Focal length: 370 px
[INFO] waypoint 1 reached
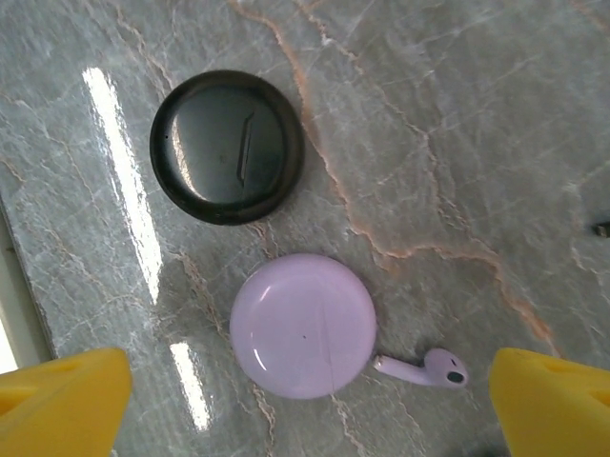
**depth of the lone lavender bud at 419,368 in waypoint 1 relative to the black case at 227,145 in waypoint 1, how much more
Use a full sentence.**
The camera's distance to the lone lavender bud at 419,368 in waypoint 1 is greater than its distance to the black case at 227,145 in waypoint 1 by 28 millimetres.

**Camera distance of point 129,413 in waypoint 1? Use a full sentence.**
The z-distance from the camera to point 129,413 in waypoint 1 is 138 millimetres.

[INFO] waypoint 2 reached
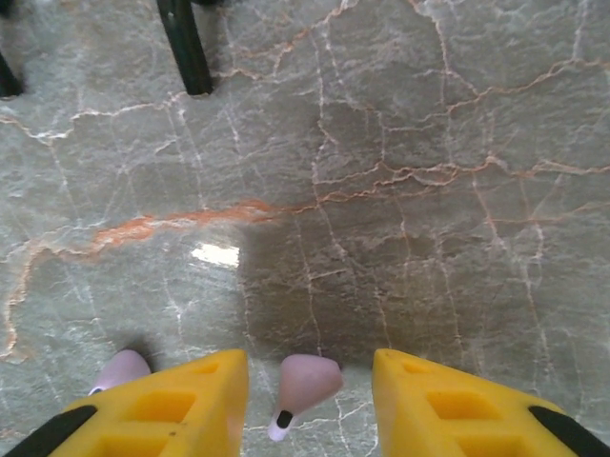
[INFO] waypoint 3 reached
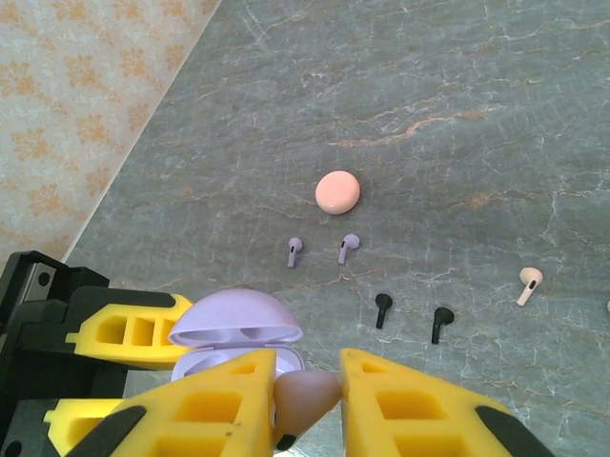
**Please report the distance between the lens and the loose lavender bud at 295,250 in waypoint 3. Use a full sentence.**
The depth at the loose lavender bud at 295,250 in waypoint 3 is 404 millimetres.

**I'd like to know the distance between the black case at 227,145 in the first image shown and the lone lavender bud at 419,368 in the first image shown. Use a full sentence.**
From the black case at 227,145 in the first image shown to the lone lavender bud at 419,368 in the first image shown it is 107 millimetres.

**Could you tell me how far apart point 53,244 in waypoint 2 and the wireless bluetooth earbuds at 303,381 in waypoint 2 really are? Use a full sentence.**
The Euclidean distance from point 53,244 in waypoint 2 to the wireless bluetooth earbuds at 303,381 in waypoint 2 measures 81 millimetres.

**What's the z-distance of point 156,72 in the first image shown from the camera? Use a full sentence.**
Point 156,72 in the first image shown lies at roughly 129 millimetres from the camera.

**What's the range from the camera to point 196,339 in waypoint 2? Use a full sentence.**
Point 196,339 in waypoint 2 has a depth from the camera of 106 millimetres.

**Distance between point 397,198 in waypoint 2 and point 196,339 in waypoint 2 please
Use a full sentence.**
The 3D distance between point 397,198 in waypoint 2 and point 196,339 in waypoint 2 comes to 68 millimetres.

